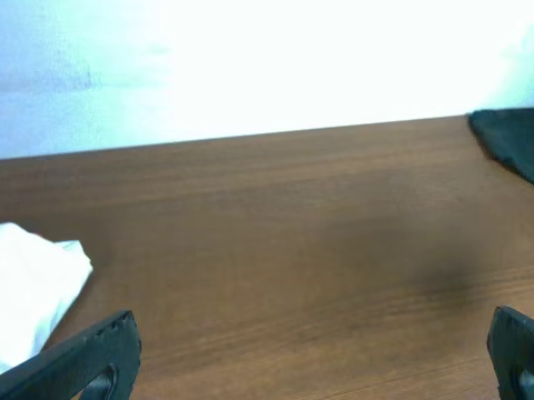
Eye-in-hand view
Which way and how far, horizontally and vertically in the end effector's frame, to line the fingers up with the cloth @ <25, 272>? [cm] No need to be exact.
left 31 cm; down 16 cm
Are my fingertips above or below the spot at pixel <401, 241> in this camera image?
below
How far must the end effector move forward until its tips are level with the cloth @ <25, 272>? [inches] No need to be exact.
9 in
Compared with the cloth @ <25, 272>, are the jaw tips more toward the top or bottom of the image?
bottom
